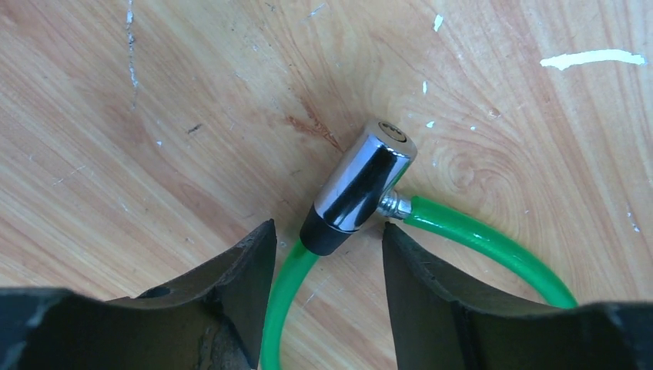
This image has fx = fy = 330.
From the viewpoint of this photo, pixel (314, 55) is 11.6 cm away.
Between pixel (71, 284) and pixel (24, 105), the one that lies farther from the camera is pixel (71, 284).
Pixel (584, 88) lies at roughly 11.6 cm from the camera.
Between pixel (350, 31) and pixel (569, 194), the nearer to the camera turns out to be pixel (350, 31).
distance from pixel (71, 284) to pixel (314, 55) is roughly 18.1 cm
